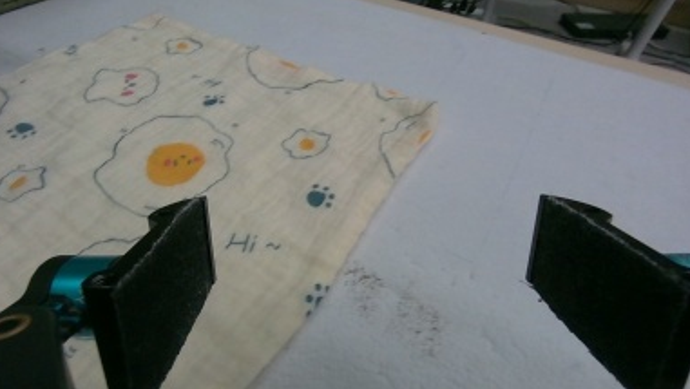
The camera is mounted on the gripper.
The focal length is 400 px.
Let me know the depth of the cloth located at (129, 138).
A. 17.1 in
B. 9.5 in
B.
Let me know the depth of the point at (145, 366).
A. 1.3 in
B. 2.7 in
B.
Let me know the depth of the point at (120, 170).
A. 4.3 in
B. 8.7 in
B.
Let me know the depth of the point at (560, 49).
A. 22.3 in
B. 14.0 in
B.
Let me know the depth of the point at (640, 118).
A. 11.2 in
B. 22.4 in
A.
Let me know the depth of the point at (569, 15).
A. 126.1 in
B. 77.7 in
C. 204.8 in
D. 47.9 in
B.
